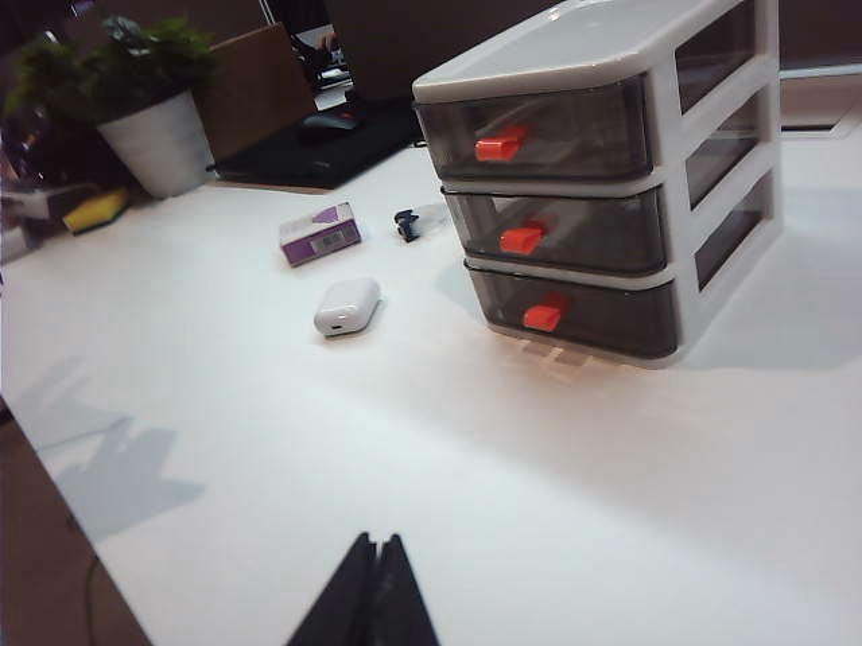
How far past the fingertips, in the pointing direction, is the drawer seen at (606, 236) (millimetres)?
210
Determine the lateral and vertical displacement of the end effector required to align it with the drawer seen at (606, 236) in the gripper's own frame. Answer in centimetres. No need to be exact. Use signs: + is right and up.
+8, -4
